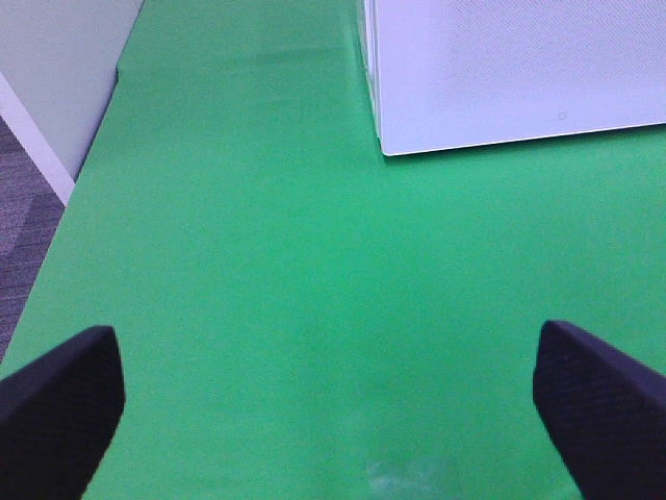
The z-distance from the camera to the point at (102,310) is 457 millimetres.
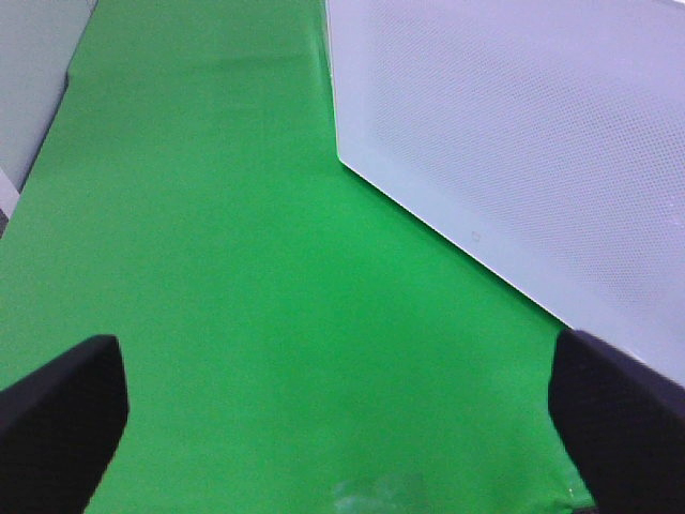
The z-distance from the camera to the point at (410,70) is 384 millimetres.
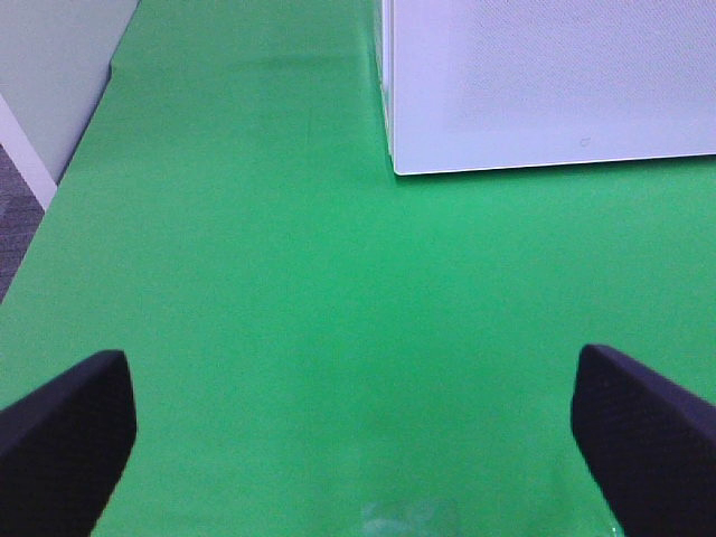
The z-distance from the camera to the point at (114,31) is 780 millimetres.
